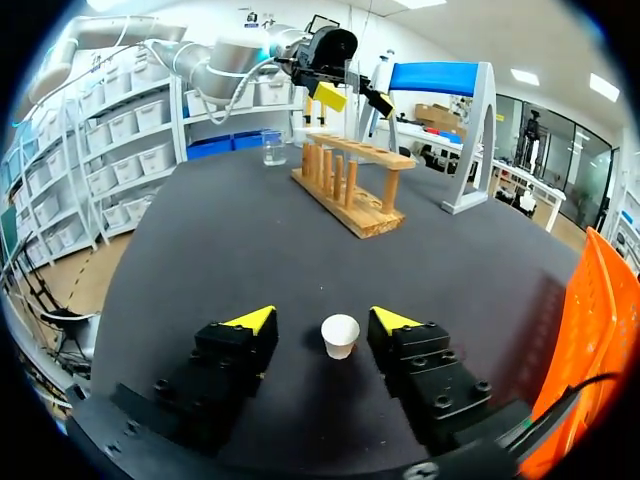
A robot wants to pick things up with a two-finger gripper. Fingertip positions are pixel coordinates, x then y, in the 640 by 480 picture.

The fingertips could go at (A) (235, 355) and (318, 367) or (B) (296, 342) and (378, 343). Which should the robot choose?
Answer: B

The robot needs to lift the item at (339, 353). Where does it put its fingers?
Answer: [[305, 339], [370, 348]]

